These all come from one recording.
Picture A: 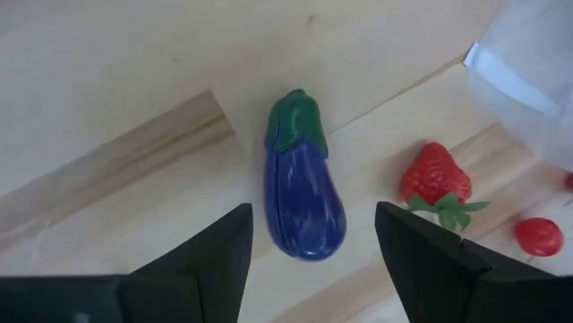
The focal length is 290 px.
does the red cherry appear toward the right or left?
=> Right
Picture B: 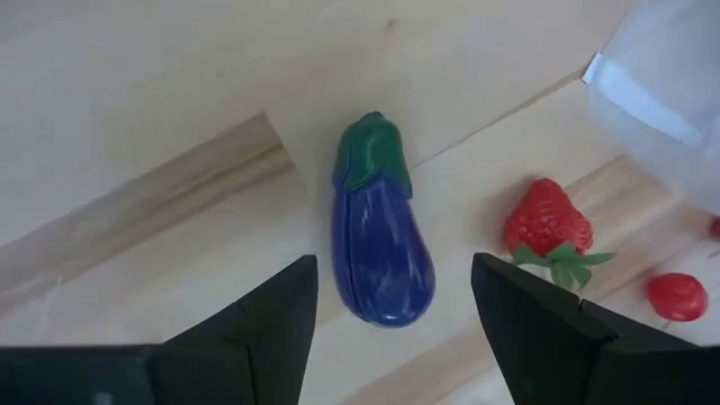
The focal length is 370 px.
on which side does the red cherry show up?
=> Right
